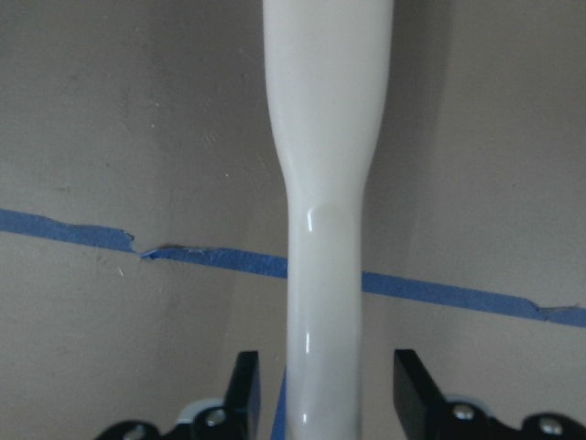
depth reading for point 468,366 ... 8 in.
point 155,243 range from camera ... 8 in.
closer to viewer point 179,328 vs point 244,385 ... Point 244,385.
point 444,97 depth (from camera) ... 7 in.
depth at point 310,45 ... 5 in.
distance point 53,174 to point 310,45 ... 5 in.
